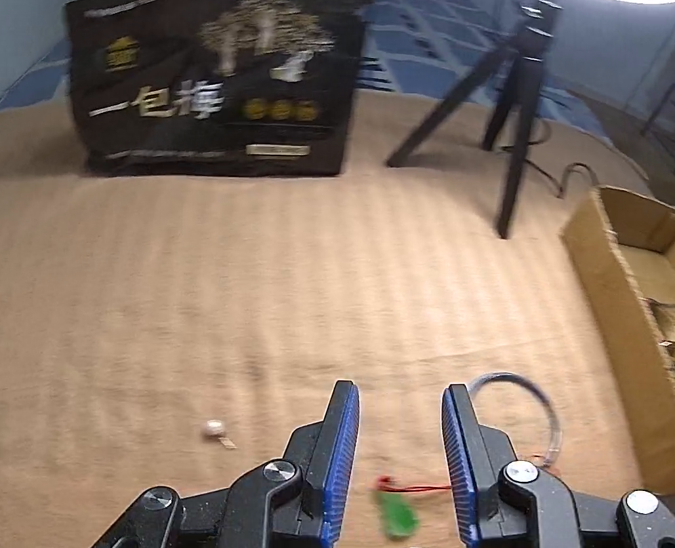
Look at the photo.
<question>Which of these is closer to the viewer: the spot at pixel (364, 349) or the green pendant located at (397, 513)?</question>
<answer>green pendant located at (397, 513)</answer>
